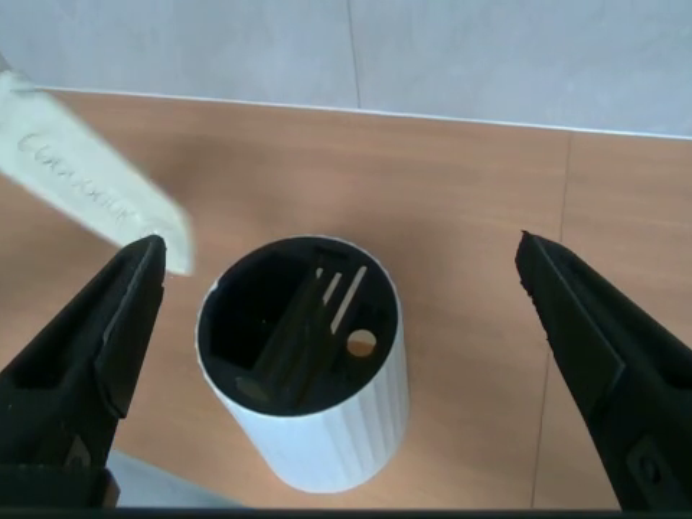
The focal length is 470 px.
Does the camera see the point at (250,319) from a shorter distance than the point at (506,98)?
Yes.
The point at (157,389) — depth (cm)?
53.3
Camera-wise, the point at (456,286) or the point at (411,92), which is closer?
point at (456,286)
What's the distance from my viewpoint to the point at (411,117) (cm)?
73.2
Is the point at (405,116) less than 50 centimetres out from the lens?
No.
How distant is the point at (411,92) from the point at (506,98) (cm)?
13.3
